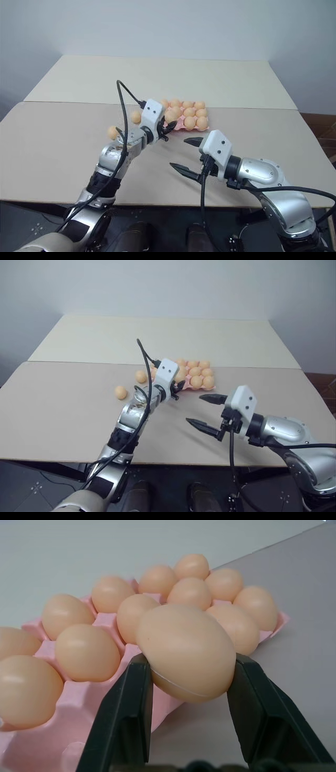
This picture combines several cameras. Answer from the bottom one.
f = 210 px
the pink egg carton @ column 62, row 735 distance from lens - 125mm
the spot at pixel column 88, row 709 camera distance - 123mm
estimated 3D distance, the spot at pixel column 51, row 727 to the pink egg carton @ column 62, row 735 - 8mm
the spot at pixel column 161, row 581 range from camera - 194mm
